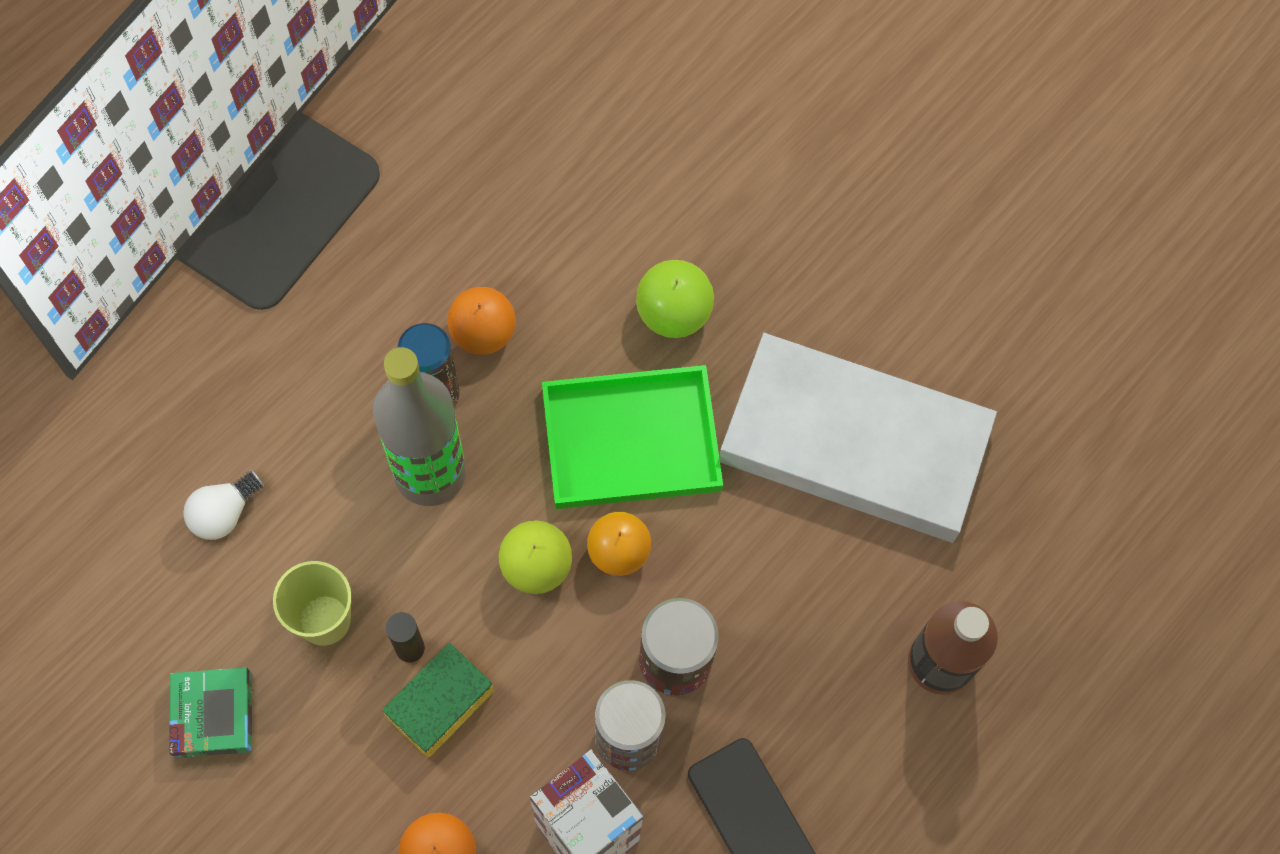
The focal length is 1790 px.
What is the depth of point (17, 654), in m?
1.802
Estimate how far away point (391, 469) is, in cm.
181.1
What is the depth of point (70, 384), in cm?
190.4
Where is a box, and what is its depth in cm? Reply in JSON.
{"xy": [586, 811], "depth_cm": 157.4}
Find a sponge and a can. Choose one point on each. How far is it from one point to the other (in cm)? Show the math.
Sponge: at (438, 700), depth ≈ 175.8 cm
Can: at (678, 646), depth ≈ 170.8 cm
Gap in the image plane ≈ 24.2 cm
Depth gap = 175.8 - 170.8 = 5.0 cm
Straight-line distance = sqrt(gap in the image plane^2 + depth gap^2) = sqrt(24.2^2 + 5.0^2) = 24.7 cm
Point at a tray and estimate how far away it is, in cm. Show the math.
Position in the image: (631, 437)
Edge pixels: (549, 445), (714, 427)
Apparent size = sqrt((714 - 549)^2 + (445 - 427)^2) = 166 px
Real size ≈ 17.6 cm
Distance = focal length * real size / apparent size = 1790 * 17.6 / 166 = 189.8 cm
